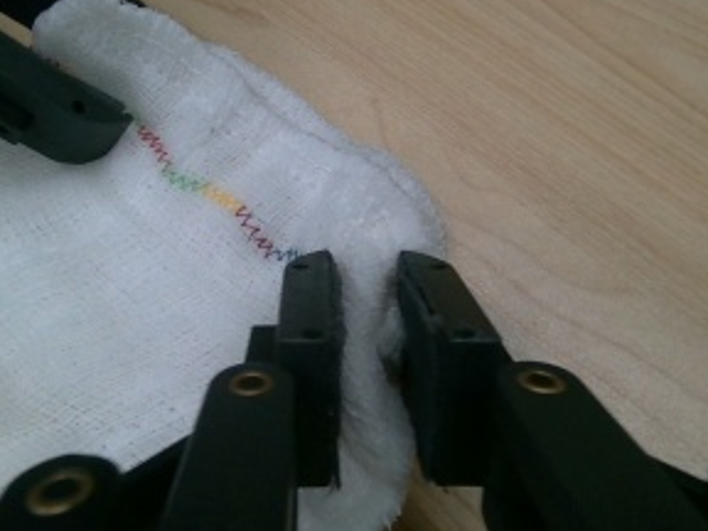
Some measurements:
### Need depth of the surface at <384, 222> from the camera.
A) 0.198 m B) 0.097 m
B

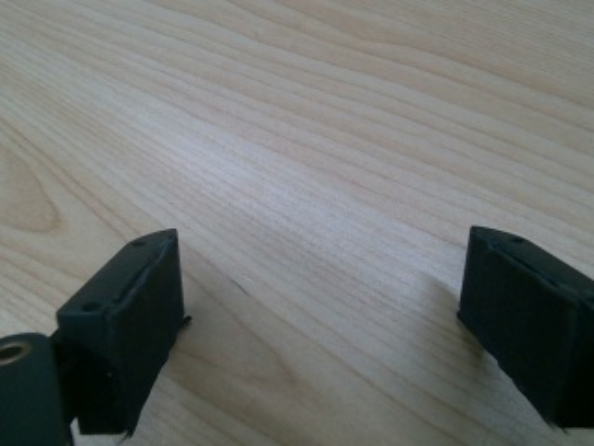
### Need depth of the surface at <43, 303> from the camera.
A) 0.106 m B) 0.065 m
A

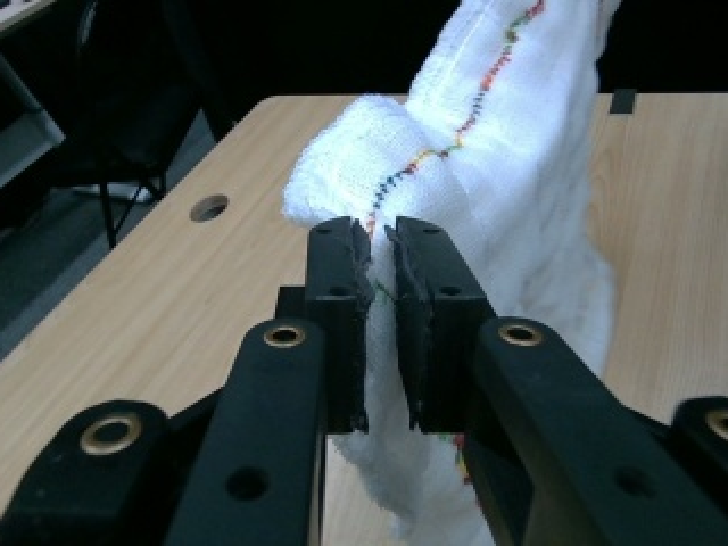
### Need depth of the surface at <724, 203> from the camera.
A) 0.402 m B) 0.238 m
A

